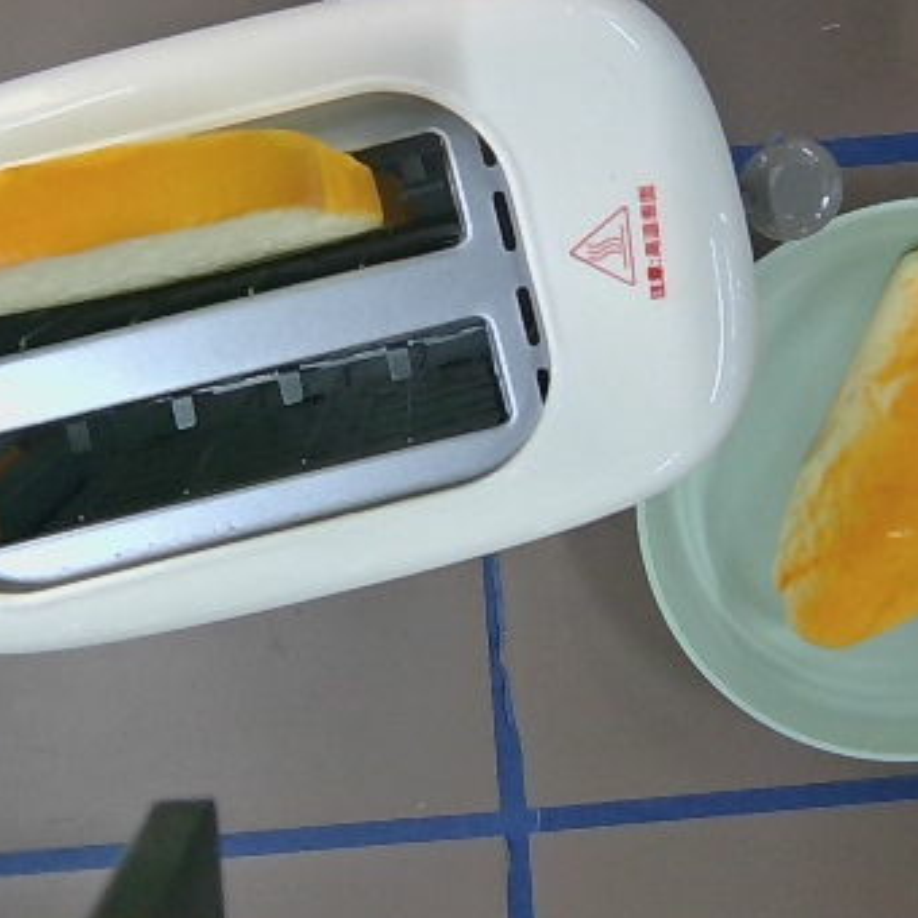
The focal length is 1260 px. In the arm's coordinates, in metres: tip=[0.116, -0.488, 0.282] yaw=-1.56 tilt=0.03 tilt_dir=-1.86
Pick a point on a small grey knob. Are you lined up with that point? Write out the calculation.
Small grey knob: pixel (797, 182)
Where the gripper would land: (535, 547)
Error right in the image ~ 0.064 m
Error up in the image ~ 0.082 m
Image right, in the arm's axes = (cos(yaw), sin(yaw)) = (cos(-1.56), sin(-1.56)) = (0.011, -1.000)
Image up, in the arm's axes = (-sin(yaw), cos(yaw)) = (1.000, 0.011)
Move = error right * image right + error up * image up = 0.064 * (0.011, -1.000) + 0.082 * (1.000, 0.011) = (0.083, -0.063) m
Target = tip + move = (0.116, -0.488) + (0.083, -0.063) = (0.199, -0.551) m
Distance to move = sqrt(0.083**2 + (-0.063)**2) = 0.104 m
Lined up (within 0.02 m)? 0.104 >= 0.02, so no
